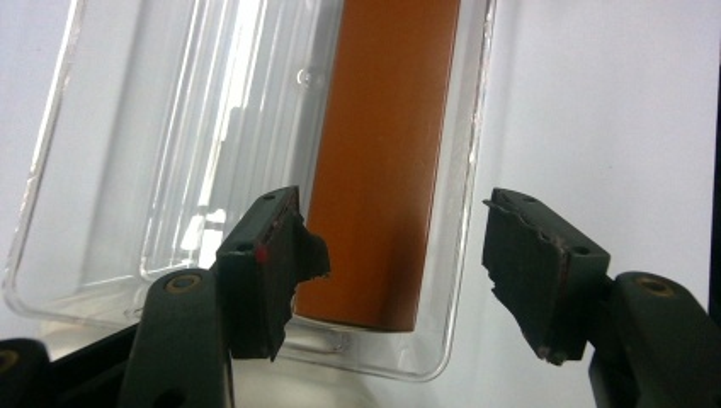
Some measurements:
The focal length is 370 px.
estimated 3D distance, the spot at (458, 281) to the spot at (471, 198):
1.8 inches
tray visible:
Yes
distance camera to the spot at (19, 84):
8.5 inches
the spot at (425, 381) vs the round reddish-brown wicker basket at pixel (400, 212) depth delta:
Not found
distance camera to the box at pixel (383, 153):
5.9 inches
